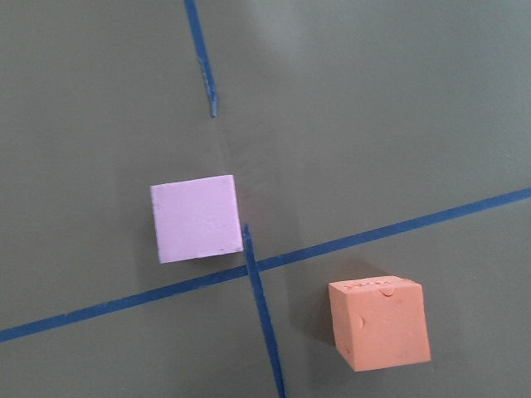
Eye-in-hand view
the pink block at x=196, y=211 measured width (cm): 6.3
